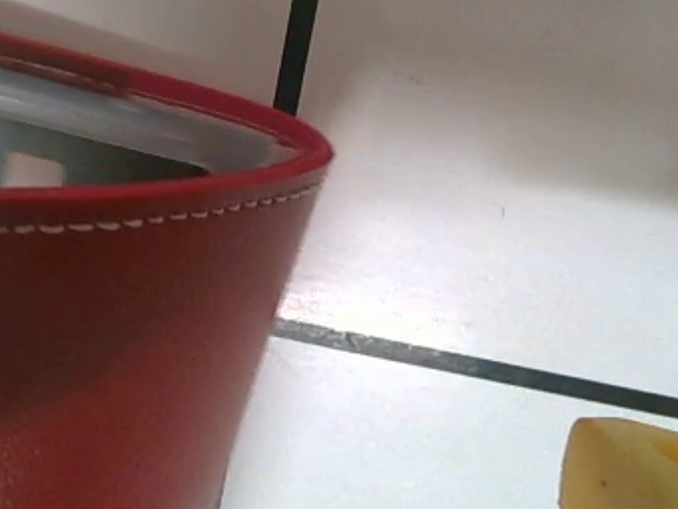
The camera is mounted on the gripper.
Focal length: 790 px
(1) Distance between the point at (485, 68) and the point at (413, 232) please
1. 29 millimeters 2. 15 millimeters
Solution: 1
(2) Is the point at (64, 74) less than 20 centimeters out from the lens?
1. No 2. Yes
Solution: 2
